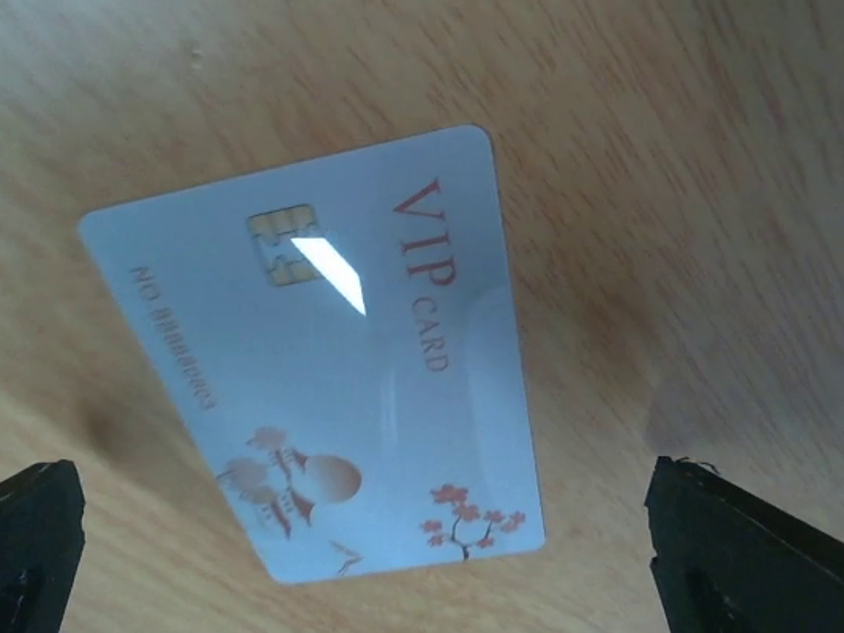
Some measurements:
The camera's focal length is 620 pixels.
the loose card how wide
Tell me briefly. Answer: The loose card: about 2.1 inches.
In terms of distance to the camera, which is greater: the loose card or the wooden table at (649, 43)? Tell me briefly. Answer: That would be the loose card.
